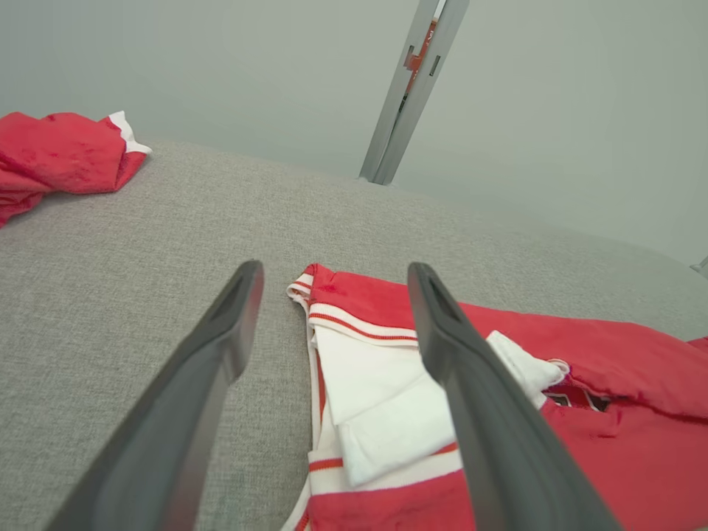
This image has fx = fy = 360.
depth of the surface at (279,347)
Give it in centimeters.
~21.7 centimeters
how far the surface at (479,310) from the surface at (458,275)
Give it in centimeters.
~5.2 centimeters
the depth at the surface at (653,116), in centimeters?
~75.1 centimeters
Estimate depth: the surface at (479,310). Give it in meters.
~0.288 meters
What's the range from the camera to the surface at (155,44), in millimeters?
~553 millimeters
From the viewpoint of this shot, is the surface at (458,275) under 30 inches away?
yes
